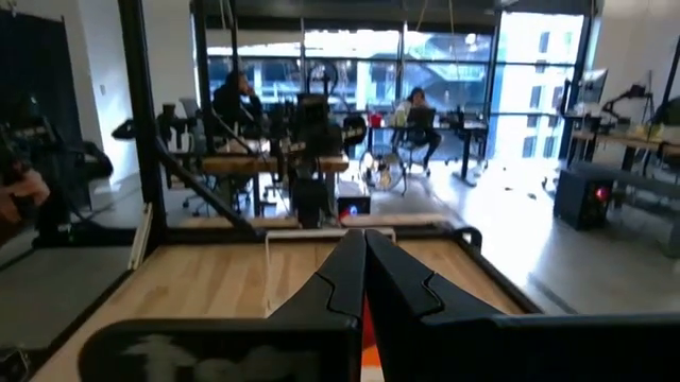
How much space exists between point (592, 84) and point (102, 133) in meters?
5.475

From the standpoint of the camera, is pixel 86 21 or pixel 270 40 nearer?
pixel 86 21

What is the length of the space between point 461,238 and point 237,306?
552mm

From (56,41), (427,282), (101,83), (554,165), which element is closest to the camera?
(427,282)

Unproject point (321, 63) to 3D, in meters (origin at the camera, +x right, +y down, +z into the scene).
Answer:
(-0.219, -1.669, 4.552)

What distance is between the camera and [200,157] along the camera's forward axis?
187.0cm

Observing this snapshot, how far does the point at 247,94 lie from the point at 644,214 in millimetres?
3818

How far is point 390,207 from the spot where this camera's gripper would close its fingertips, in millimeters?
3686

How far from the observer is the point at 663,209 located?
9.877 feet

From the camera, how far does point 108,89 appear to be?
3779mm

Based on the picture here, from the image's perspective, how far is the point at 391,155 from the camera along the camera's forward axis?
4476 mm

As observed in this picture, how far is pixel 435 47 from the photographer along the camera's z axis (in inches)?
182.95

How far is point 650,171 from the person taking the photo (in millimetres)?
3293

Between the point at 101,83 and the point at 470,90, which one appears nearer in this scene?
the point at 101,83

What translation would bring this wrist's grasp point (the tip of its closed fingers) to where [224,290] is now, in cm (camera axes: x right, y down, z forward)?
(-22.3, 17.0, 53.8)

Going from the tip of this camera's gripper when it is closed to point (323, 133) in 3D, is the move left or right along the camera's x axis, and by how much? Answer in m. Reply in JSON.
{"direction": "left", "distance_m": 0.039}

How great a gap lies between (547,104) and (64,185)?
5.518 meters

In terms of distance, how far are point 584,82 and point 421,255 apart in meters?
4.474

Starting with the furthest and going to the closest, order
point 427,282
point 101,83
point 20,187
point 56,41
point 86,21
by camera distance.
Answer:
point 101,83
point 86,21
point 56,41
point 20,187
point 427,282

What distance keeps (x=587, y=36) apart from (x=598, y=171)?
2.343 m

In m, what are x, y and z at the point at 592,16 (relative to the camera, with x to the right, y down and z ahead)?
(3.292, -2.246, 4.429)

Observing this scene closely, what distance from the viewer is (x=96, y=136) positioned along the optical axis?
364.0 centimetres

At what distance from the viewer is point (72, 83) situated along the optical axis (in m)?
3.389

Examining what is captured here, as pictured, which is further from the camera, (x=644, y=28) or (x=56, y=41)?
(x=644, y=28)

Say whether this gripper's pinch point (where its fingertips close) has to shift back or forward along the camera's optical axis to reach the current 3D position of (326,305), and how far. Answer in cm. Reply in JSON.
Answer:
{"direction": "back", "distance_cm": 4.8}

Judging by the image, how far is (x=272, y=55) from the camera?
14.559 ft

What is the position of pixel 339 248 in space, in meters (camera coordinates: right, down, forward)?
(0.000, 0.015, 0.090)
